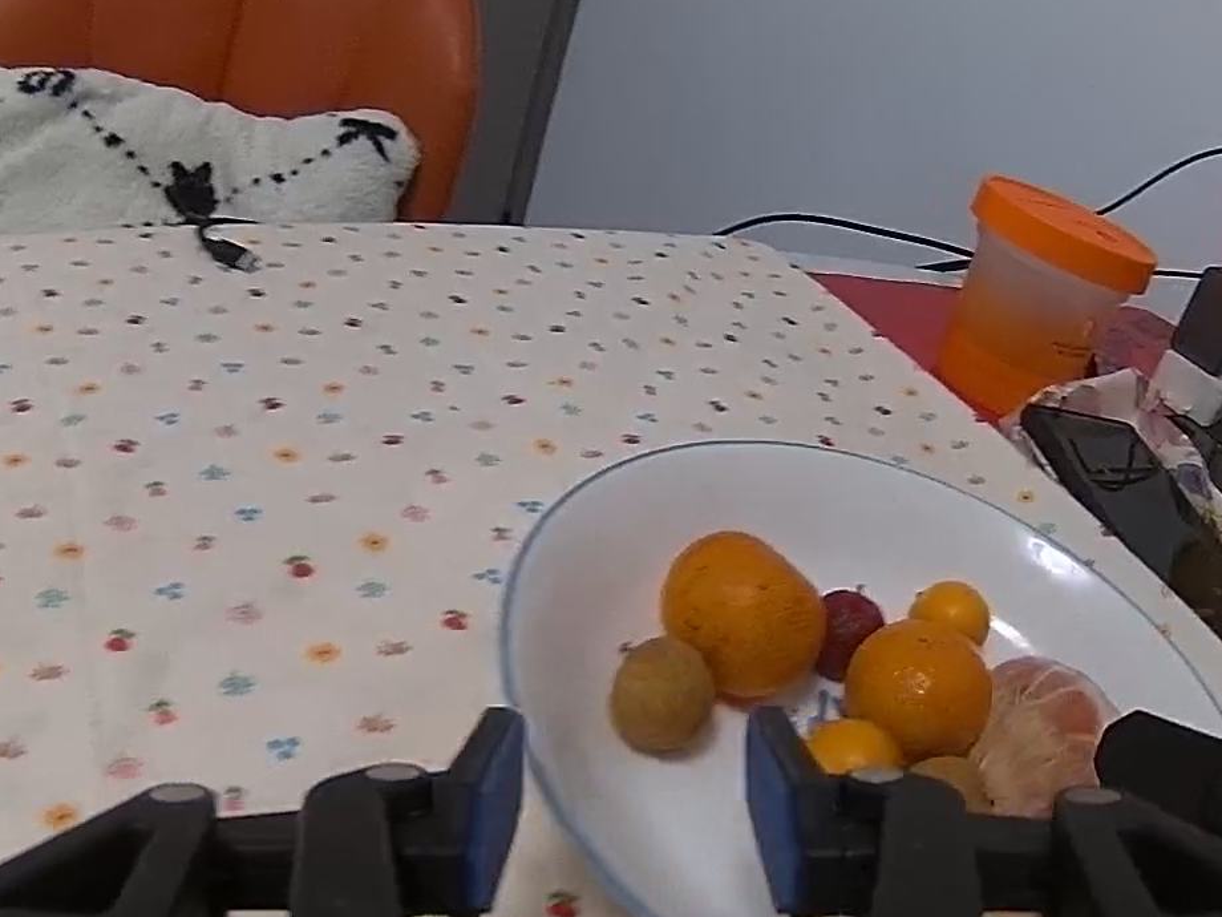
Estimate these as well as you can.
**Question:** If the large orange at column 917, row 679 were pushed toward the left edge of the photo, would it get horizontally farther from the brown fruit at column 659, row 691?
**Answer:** no

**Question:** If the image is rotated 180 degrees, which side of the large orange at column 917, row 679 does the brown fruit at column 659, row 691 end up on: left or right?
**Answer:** right

